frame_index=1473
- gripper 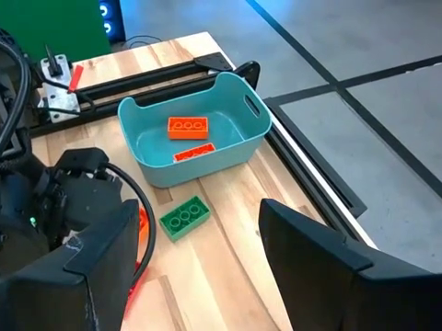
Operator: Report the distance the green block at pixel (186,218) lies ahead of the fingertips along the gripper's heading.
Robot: About 10.3 inches.
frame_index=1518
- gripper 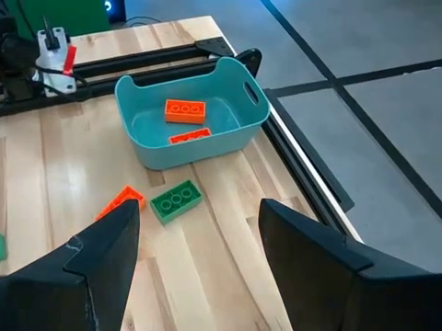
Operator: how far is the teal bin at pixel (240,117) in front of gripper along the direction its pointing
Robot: About 15.6 inches.
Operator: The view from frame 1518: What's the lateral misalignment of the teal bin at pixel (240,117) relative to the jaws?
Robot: 3.6 inches right.
